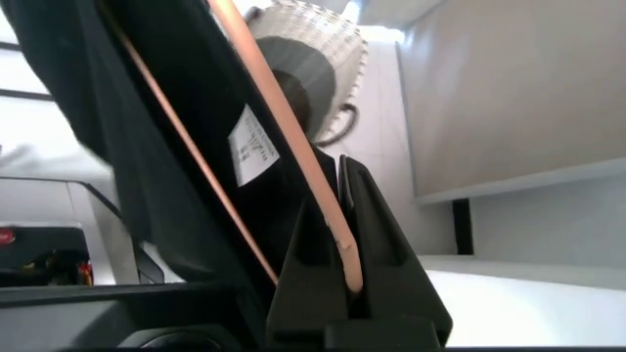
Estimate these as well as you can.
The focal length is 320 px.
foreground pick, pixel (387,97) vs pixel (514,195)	Pixel (514,195)
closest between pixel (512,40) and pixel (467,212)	Pixel (512,40)
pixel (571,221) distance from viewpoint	37.9 inches
